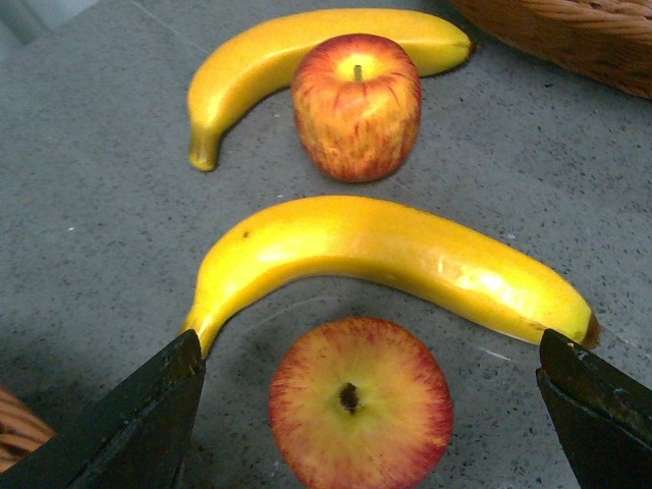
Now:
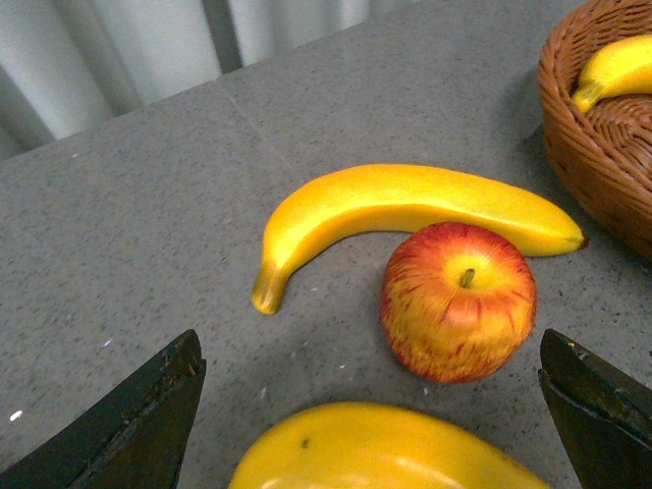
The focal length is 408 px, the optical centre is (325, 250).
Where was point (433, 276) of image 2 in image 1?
[325, 76]
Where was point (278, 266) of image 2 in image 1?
[206, 125]
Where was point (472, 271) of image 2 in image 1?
[358, 67]
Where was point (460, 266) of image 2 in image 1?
[348, 65]
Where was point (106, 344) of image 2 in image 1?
[71, 229]
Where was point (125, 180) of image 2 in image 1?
[53, 97]
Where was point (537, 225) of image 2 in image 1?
[427, 38]
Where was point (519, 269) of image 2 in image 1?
[397, 56]
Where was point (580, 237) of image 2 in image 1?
[467, 42]
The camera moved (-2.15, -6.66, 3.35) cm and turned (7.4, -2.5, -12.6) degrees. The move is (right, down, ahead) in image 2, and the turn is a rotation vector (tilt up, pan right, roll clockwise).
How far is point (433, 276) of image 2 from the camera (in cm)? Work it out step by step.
Same point in image 1: (325, 76)
Lens distortion: small
With the camera's turn undone = (325, 76) rotated by (-7.4, 2.5, 12.6) degrees = (373, 140)
Disparity in y = 140 - 276 = -136 px
Pixels from centre = 140 - 250 = -110 px
Depth = (focal length · move down - pixels from centre · move ahead) / disparity = (408 · (-6.66) - (-110) · 3.35) / (-136) = (-2717.28 - (-368.5)) / (-136) = -2348.78 / (-136) = 17.3 cm
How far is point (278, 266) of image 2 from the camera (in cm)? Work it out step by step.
Same point in image 1: (206, 125)
Lens distortion: small
With the camera's turn undone = (206, 125) rotated by (-7.4, 2.5, 12.6) degrees = (252, 162)
Disparity in y = 162 - 266 = -104 px
Pixels from centre = 162 - 250 = -88 px
Depth = (focal length · move down - pixels from centre · move ahead) / disparity = (408 · (-6.66) - (-88) · 3.35) / (-104) = (-2717.28 - (-294.8)) / (-104) = -2422.48 / (-104) = 23.3 cm
